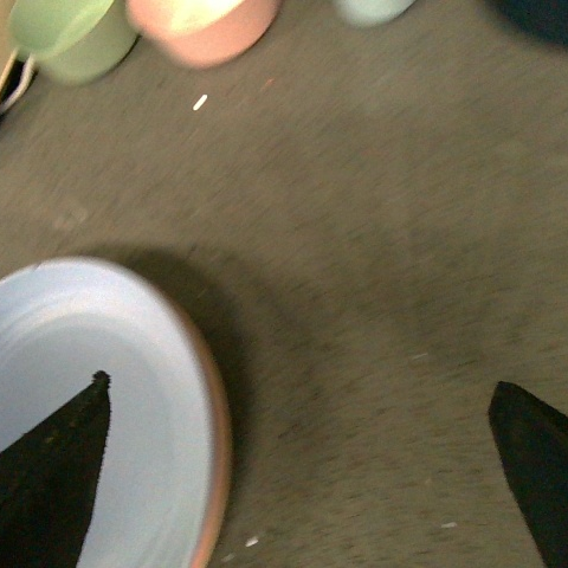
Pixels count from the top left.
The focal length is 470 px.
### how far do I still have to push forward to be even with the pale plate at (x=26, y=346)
17.3 cm

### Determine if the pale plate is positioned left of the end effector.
Yes

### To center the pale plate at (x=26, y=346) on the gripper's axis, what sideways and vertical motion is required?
Left by 16.1 cm; down by 11.8 cm

